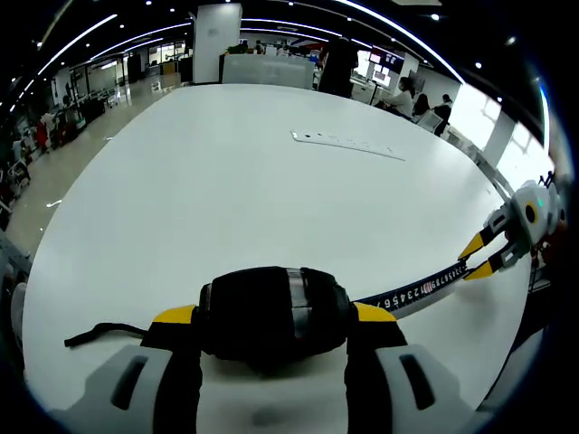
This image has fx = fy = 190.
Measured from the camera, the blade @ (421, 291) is 0.17 m away.
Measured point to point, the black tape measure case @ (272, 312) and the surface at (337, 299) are 0.03 m apart.
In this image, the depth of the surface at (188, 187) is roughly 0.22 m.
